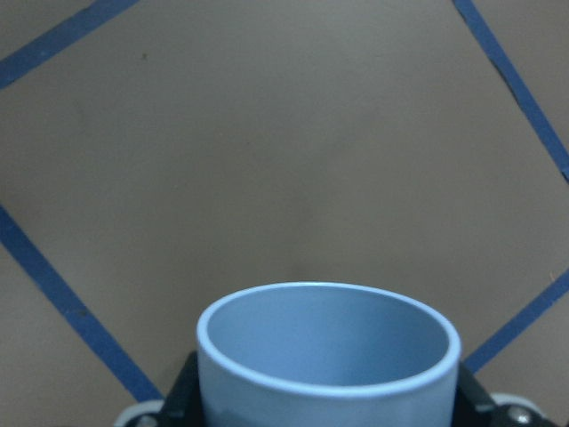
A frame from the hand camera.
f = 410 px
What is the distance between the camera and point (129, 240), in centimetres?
18.4 centimetres

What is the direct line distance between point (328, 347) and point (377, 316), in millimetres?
23 millimetres

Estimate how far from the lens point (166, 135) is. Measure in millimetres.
186 millimetres

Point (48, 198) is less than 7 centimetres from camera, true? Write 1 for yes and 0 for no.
0

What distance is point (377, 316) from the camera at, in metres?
0.166 metres

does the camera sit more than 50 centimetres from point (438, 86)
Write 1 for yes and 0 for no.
0

